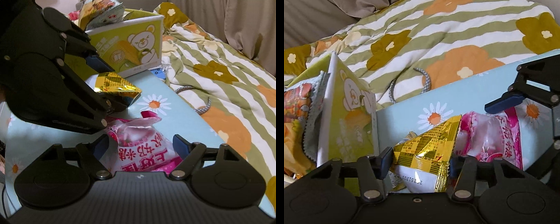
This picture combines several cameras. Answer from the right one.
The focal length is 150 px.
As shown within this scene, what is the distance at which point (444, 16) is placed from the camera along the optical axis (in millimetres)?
601

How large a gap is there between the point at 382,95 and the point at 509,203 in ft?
1.728

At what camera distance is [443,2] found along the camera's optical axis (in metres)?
0.658

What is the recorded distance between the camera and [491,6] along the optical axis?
0.554 m

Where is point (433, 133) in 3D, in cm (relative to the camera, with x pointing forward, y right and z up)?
(13.2, 1.0, -1.8)

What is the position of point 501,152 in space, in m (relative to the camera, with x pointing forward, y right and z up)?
(0.131, 0.077, -0.038)

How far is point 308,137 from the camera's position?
0.098 m

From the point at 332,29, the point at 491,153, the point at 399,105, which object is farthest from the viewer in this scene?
the point at 332,29

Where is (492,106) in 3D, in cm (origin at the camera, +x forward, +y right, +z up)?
(17.5, 8.6, 0.7)

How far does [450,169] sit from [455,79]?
377 millimetres

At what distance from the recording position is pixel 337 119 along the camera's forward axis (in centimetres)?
13.7

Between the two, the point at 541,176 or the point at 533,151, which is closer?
the point at 541,176

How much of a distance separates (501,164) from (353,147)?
14.3 cm

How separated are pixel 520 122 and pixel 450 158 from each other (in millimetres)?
126

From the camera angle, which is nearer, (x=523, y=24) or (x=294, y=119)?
(x=294, y=119)

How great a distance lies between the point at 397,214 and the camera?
0.161 ft

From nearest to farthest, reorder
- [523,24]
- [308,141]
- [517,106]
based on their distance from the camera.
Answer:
1. [308,141]
2. [517,106]
3. [523,24]

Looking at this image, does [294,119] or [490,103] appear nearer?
[294,119]

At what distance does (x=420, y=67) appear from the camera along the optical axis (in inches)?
20.68

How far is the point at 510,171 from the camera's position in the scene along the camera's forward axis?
0.081 meters

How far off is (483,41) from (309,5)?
1254 mm

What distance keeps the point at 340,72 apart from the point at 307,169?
123 mm

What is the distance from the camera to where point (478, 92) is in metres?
0.215
